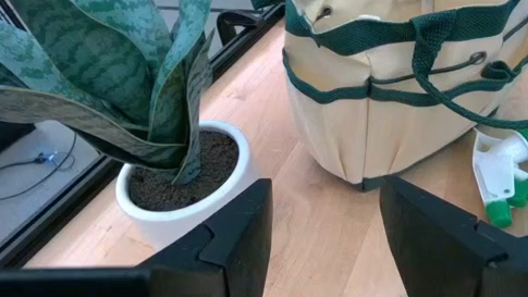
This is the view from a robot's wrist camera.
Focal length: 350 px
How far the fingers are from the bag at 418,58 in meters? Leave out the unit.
0.119

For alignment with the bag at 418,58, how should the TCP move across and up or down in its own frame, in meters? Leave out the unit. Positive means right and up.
[0.060, 0.025]

